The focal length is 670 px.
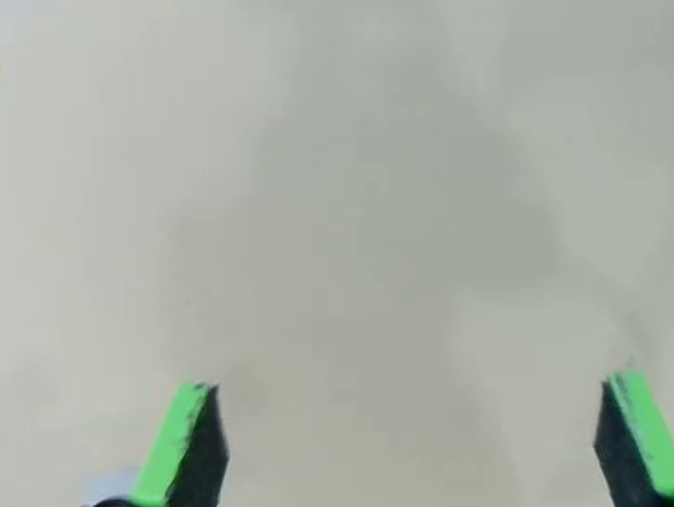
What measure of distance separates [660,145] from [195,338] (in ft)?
0.708

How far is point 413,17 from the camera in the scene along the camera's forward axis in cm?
27.7

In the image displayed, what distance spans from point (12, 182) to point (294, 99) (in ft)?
0.489

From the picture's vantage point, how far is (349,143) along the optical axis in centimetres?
28.0

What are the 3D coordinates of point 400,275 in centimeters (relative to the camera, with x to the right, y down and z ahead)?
(2.6, 0.9, 27.5)

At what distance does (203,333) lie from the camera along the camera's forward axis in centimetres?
28.9

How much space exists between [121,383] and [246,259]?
8.3cm

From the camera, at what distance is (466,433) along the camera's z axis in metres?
0.269

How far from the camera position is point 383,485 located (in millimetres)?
274

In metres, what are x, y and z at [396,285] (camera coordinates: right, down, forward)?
(0.024, 0.013, 0.276)

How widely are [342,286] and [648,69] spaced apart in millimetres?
161

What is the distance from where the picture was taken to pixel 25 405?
30.3cm

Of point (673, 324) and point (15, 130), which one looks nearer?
point (673, 324)

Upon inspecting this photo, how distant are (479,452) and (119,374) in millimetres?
162

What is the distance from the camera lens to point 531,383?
26.5 cm

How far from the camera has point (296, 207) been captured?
0.930ft

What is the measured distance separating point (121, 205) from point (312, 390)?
0.391 ft

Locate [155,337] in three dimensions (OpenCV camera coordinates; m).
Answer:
(-0.081, 0.038, 0.293)

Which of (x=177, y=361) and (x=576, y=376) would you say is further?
(x=177, y=361)

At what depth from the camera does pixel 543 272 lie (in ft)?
0.871
